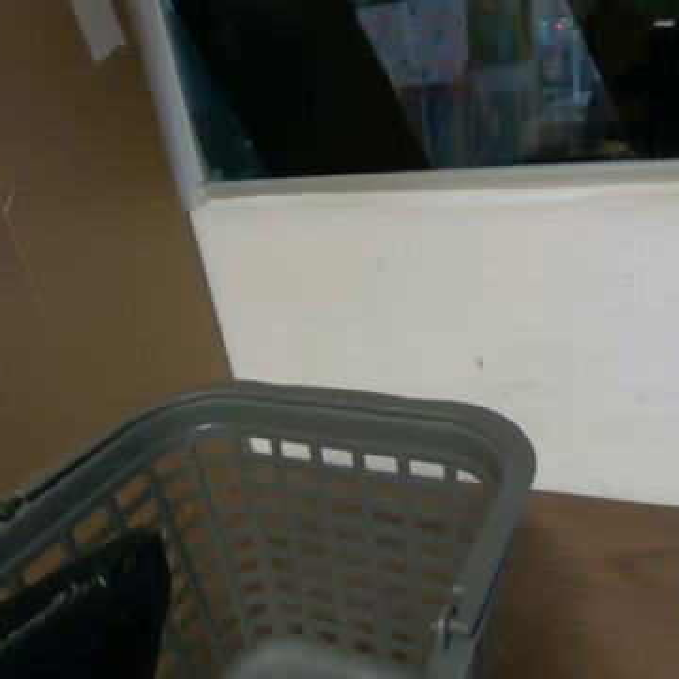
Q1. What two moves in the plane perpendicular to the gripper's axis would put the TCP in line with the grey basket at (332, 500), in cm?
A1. Left: 6.8 centimetres / down: 22.8 centimetres

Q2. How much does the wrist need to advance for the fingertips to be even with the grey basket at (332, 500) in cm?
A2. 27.8 centimetres

